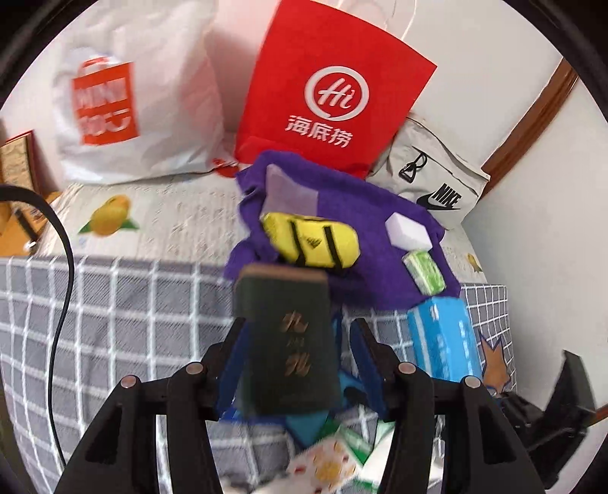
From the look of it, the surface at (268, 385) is 144 mm from the camera.
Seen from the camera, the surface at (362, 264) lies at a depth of 310 mm.
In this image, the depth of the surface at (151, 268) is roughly 191 mm.
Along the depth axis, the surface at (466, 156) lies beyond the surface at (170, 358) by 232 mm.
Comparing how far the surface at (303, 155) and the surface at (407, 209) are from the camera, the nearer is the surface at (303, 155).
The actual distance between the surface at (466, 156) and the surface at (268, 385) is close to 595 mm.
